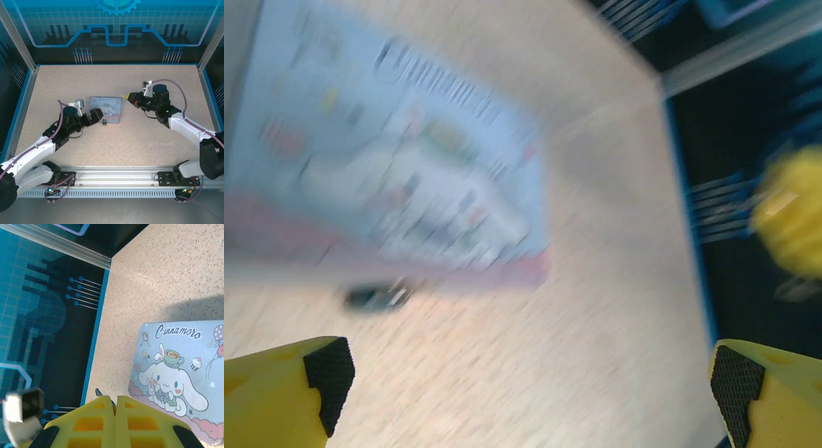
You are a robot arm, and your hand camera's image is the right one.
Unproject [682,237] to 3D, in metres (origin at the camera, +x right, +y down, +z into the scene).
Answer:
(0.297, 0.026, 0.672)

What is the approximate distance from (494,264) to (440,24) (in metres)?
0.245

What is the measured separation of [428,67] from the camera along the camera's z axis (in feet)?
0.666

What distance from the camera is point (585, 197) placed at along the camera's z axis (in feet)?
1.457

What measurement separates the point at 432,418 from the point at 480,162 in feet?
0.554

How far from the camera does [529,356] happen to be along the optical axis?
31.5 centimetres

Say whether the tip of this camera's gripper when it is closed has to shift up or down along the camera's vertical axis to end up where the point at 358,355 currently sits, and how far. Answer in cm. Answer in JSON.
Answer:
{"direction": "down", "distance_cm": 4.4}

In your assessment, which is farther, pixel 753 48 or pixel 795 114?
pixel 753 48

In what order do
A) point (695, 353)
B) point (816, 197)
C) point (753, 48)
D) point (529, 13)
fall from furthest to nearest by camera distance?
point (753, 48)
point (695, 353)
point (529, 13)
point (816, 197)

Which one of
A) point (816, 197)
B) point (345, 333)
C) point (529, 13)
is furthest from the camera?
point (529, 13)

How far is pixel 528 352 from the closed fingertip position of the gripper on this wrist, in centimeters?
23.5

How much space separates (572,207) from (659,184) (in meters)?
0.293

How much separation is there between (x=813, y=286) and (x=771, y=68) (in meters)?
0.686

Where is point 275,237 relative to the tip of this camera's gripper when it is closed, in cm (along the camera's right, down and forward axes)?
(-9.1, -2.9, 3.8)

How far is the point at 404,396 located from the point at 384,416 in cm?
1.6

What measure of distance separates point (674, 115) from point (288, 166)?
848 mm

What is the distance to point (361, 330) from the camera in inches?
8.54

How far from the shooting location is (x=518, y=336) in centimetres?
31.1

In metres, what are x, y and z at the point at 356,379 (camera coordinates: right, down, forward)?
(-0.097, 0.091, 0.209)

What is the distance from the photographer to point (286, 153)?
0.140 metres

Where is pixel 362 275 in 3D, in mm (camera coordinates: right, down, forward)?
(-69, 22, 155)

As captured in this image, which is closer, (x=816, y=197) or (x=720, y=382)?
(x=720, y=382)

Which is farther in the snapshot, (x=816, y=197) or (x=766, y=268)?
(x=766, y=268)

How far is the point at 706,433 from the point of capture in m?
0.545

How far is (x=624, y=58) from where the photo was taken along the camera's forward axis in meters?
0.664

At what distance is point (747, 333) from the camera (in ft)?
2.212

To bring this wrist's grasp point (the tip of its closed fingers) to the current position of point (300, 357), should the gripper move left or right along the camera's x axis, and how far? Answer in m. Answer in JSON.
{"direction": "left", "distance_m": 0.049}
